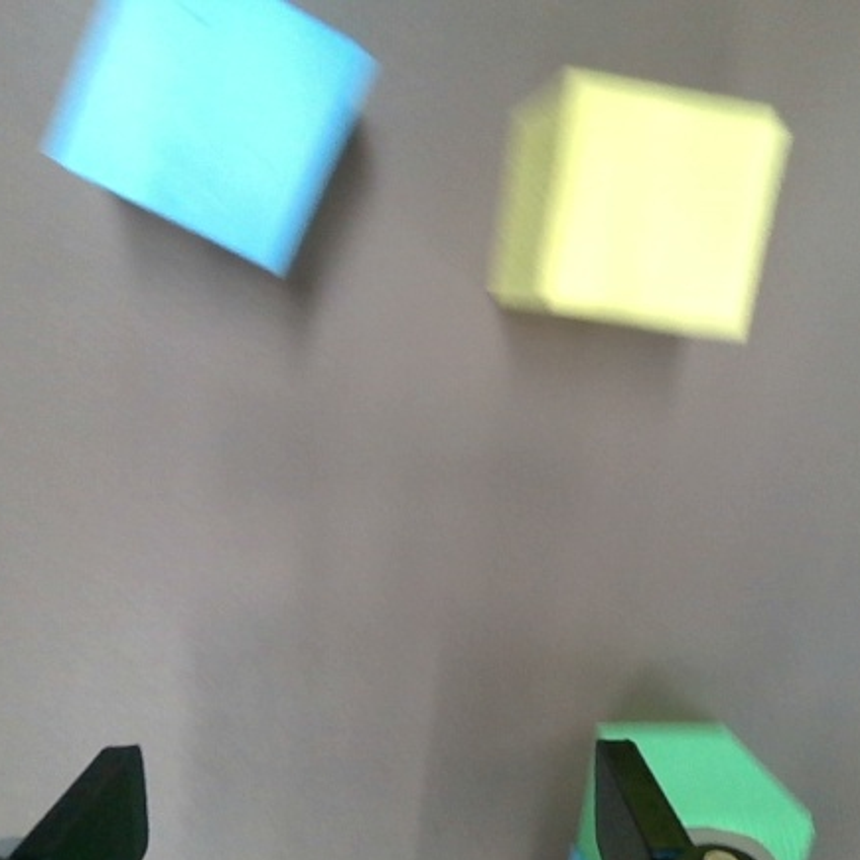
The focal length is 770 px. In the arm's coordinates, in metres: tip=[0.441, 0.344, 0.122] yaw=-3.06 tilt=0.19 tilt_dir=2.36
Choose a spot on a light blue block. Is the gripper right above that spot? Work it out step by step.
Light blue block: at (208, 109)
Where the gripper would land: (346, 551)
Gap right in the picture ≈ -0.031 m
Gap up in the picture ≈ 0.140 m
Picture right, in the arm's axes = (cos(yaw), sin(yaw)) = (cos(-3.06), sin(-3.06)) = (-0.997, -0.082)
Picture up, in the arm's axes = (-sin(yaw), cos(yaw)) = (0.082, -0.997)
Move = gap right · picture right + gap up · picture up = -0.031 · (-0.997, -0.082) + 0.140 · (0.082, -0.997) = (0.042, -0.137) m
Goal = tip + move = (0.441, 0.344) + (0.042, -0.137) = (0.483, 0.207) m
Distance to move = √(0.042² + (-0.137)²) = 0.143 m
Lined up (within 0.02 m)? 0.143 ≥ 0.02, so no
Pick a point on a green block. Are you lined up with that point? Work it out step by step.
Green block: at (716, 788)
Where the gripper would land: (346, 551)
Gap right in the picture ≈ 0.133 m
Gap up in the picture ≈ -0.088 m
Picture right, in the arm's axes = (cos(yaw), sin(yaw)) = (cos(-3.06), sin(-3.06)) = (-0.997, -0.082)
Picture up, in the arm's axes = (-sin(yaw), cos(yaw)) = (0.082, -0.997)
Move = gap right · picture right + gap up · picture up = 0.133 · (-0.997, -0.082) + (-0.088) · (0.082, -0.997) = (-0.140, 0.077) m
Goal = tip + move = (0.441, 0.344) + (-0.140, 0.077) = (0.301, 0.421) m
Distance to move = √((-0.140)² + 0.077²) = 0.160 m
Lined up (within 0.02 m)? 0.160 ≥ 0.02, so no
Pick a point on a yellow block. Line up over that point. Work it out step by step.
Yellow block: at (642, 186)
Where the gripper would land: (346, 551)
Gap right in the picture ≈ 0.083 m
Gap up in the picture ≈ 0.122 m
Picture right, in the arm's axes = (cos(yaw), sin(yaw)) = (cos(-3.06), sin(-3.06)) = (-0.997, -0.082)
Picture up, in the arm's axes = (-sin(yaw), cos(yaw)) = (0.082, -0.997)
Move = gap right · picture right + gap up · picture up = 0.083 · (-0.997, -0.082) + 0.122 · (0.082, -0.997) = (-0.073, -0.128) m
Goal = tip + move = (0.441, 0.344) + (-0.073, -0.128) = (0.368, 0.216) m
Distance to move = √((-0.073)² + (-0.128)²) = 0.147 m
Lined up to begin with (within 0.02 m)? 0.147 ≥ 0.02, so no
